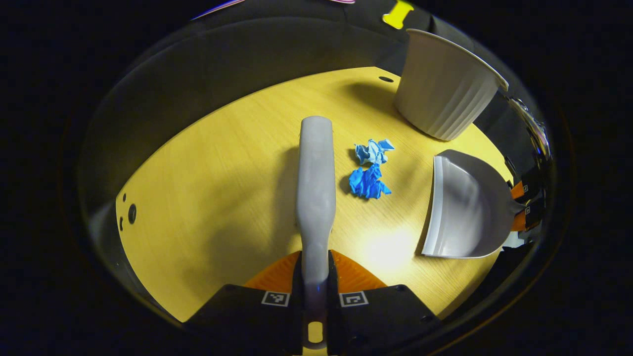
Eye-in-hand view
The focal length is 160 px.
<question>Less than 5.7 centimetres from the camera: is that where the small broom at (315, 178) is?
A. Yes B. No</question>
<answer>B. No</answer>
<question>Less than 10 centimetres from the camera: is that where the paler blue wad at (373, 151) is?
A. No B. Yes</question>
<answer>A. No</answer>
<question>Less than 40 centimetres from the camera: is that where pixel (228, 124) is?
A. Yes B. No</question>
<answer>A. Yes</answer>
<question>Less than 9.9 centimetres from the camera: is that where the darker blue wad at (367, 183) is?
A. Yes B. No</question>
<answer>B. No</answer>
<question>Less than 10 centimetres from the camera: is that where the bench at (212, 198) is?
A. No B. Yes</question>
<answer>A. No</answer>
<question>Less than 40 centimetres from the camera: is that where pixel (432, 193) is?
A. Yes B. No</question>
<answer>A. Yes</answer>
